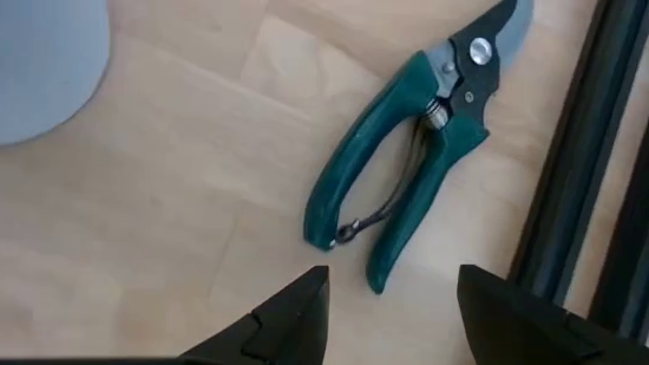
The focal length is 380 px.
From the viewpoint of someone looking back toward the camera, is the black frame rail near (582,171) left of the pruning shears near (419,142)?
Yes.
Does a push to the left in the image carry the black frame rail near (582,171) away from or toward the pruning shears near (419,142)?
Toward.
